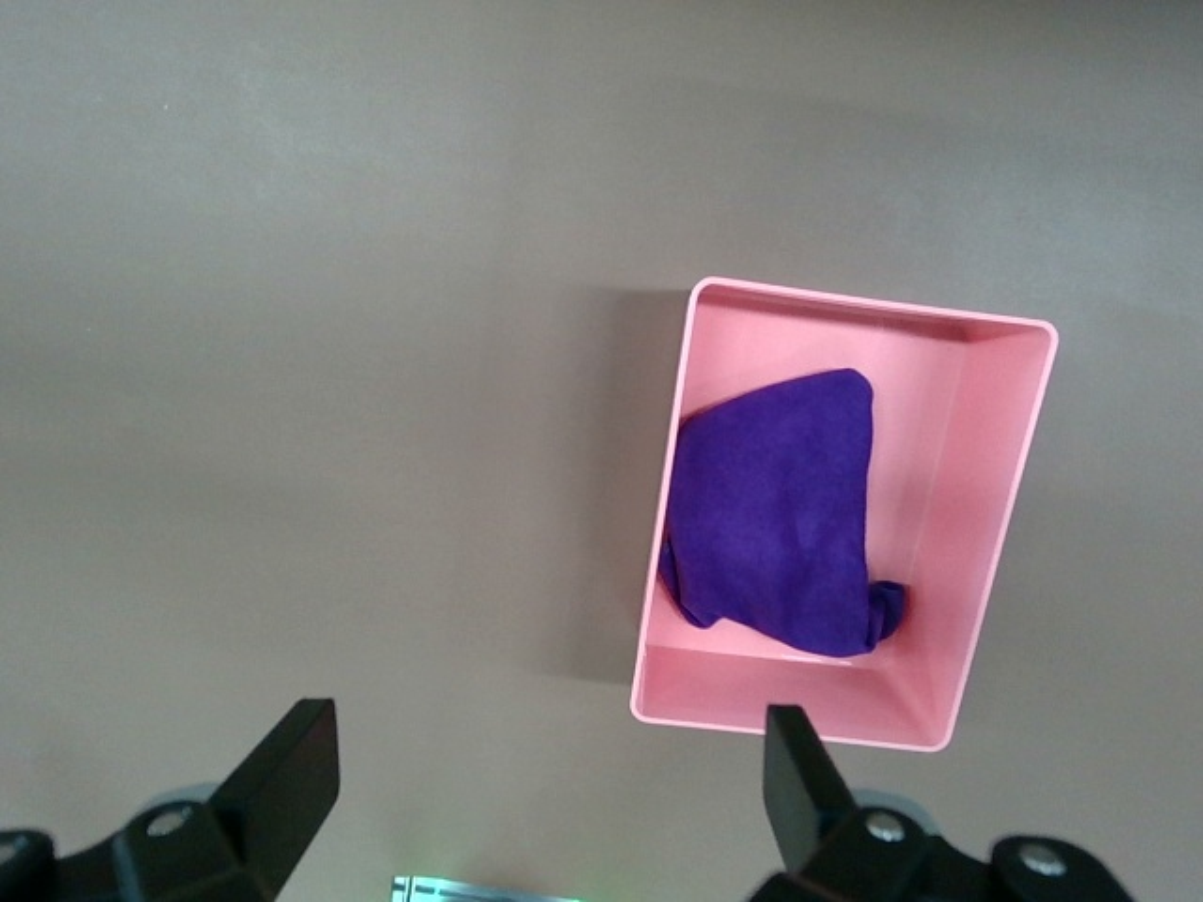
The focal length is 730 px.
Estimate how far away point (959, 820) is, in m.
0.670
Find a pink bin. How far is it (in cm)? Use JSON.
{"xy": [959, 376], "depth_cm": 57.1}
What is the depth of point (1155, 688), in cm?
63.6
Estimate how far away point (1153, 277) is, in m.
0.554
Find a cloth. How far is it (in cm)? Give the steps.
Pixel: (762, 553)
Edge pixels: (750, 394), (793, 648)
Size in pixels = sqrt((793 - 750)^2 + (648 - 394)^2) = 258 px
Actual size ≈ 20.7 cm
Depth = focal length * actual size / size in pixels = 730 * 20.7 / 258 = 58.6 cm
